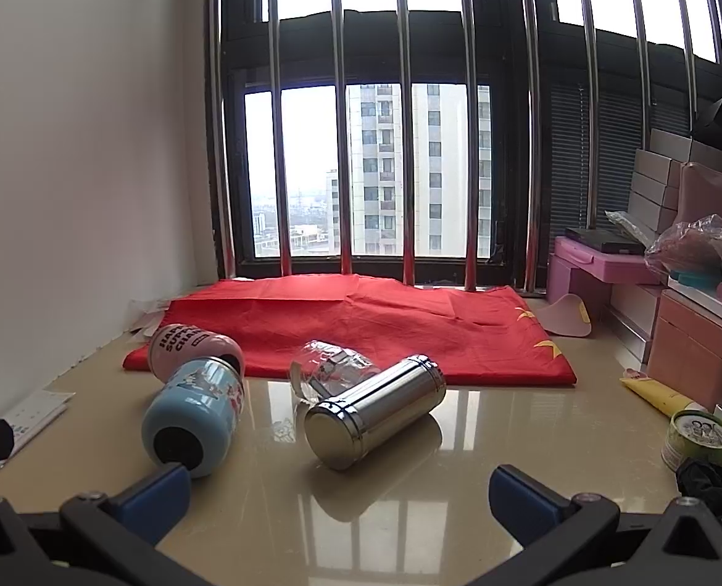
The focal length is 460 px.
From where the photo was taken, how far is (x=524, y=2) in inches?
29.70

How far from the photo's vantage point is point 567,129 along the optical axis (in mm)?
890

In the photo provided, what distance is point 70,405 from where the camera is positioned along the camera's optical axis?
0.495 meters

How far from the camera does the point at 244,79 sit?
0.961m

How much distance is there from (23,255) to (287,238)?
0.536 metres

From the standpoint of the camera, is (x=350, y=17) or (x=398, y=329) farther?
(x=350, y=17)

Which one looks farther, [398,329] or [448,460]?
[398,329]

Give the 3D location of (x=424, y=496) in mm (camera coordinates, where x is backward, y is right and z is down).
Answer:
(-347, 54, 165)

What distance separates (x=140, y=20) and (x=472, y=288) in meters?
0.898

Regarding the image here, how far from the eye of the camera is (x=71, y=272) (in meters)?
0.626

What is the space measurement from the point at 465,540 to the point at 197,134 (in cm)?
100.2

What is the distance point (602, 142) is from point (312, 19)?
652mm

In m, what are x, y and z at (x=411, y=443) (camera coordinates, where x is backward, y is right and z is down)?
(-0.423, 0.050, 0.143)

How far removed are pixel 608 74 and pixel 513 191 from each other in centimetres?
36.1

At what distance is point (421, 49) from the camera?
2.743 ft

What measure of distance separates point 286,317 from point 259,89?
0.588 metres

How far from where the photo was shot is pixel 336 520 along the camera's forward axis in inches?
12.63

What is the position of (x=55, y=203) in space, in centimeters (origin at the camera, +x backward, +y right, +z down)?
(-58.2, -45.9, -15.4)

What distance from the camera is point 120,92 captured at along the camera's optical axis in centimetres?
72.5

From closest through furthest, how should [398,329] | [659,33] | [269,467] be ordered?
[269,467] → [398,329] → [659,33]

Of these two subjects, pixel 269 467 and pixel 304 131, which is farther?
pixel 304 131

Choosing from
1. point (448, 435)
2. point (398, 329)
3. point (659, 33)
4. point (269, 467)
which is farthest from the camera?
point (659, 33)

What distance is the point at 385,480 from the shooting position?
37.1 cm
